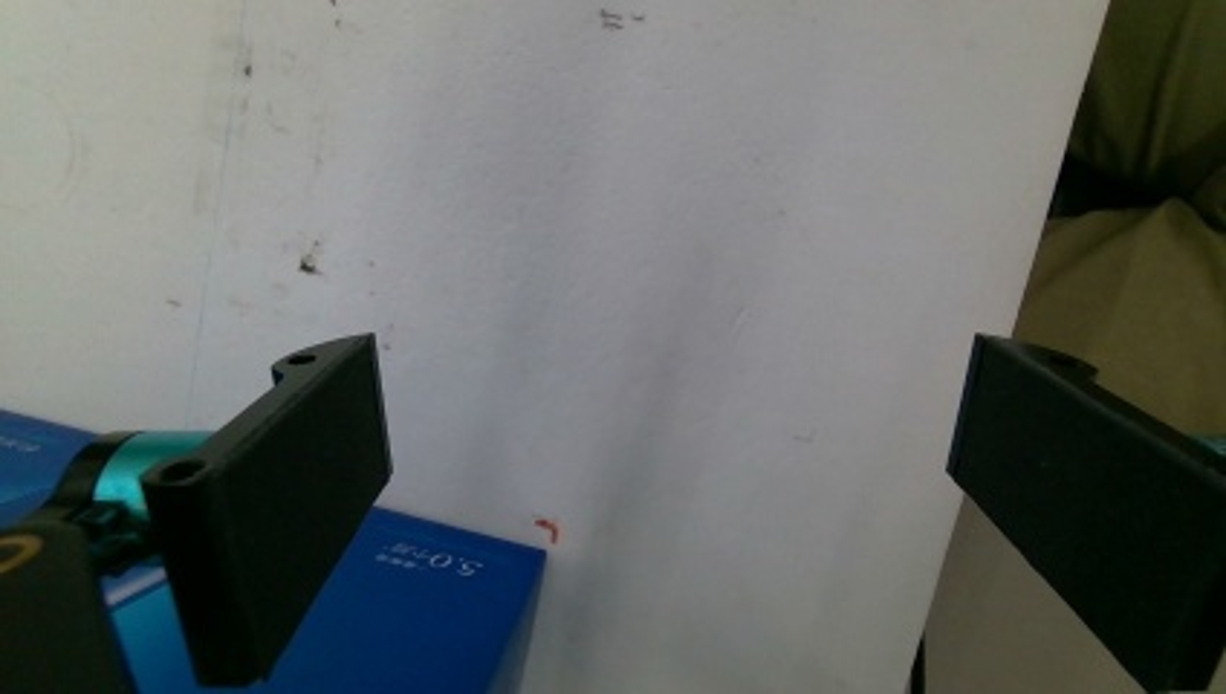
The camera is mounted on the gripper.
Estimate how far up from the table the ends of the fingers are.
The drop is 11.8 centimeters.
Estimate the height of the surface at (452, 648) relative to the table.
It's 6.6 centimeters up.
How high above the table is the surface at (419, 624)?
It's 6.0 centimeters up.
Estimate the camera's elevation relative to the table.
It's 23.1 centimeters up.
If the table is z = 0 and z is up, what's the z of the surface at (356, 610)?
Its height is 6.1 centimeters.
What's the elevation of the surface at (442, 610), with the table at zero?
Its height is 5.2 centimeters.
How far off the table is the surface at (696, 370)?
It's 0.0 centimeters up.
